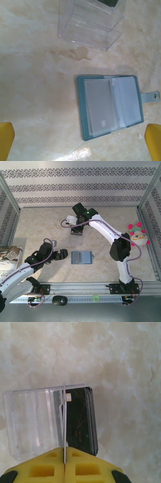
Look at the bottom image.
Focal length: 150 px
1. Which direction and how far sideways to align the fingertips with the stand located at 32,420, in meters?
Something like 0.050 m to the left.
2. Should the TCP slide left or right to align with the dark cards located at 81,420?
Right, as far as I can tell.
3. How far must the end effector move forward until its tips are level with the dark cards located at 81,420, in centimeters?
9.5 cm in the pointing direction.
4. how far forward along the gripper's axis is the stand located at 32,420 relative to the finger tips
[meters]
0.138 m more.
